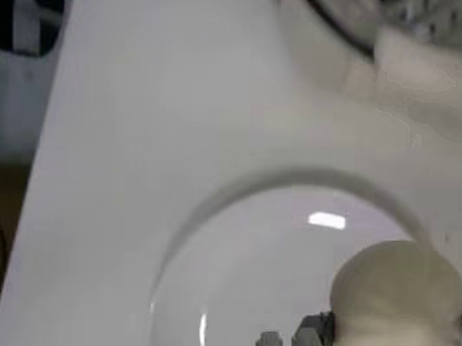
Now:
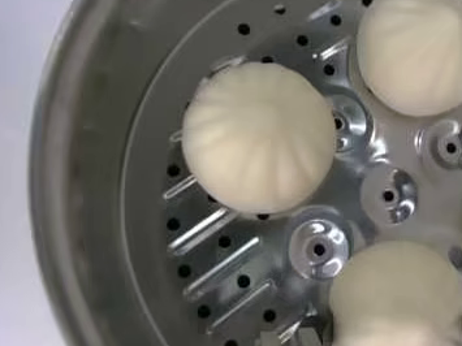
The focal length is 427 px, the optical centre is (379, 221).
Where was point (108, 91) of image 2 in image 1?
out of view
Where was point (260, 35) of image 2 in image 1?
out of view
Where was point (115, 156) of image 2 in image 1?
out of view
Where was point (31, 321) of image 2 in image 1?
[164, 34]
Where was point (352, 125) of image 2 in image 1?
out of view
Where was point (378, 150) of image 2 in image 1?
out of view
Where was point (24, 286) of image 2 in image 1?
[158, 8]
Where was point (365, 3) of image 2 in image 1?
out of view
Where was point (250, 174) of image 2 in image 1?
out of view
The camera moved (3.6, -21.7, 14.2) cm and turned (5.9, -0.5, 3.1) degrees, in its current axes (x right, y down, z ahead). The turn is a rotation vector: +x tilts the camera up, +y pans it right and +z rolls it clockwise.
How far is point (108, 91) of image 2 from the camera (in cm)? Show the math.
Match in image 1: out of view, so can't triangulate
Estimated depth ≈ 18.3 cm
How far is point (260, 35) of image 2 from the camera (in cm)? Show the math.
Match in image 1: out of view, so can't triangulate
Estimated depth ≈ 24.5 cm
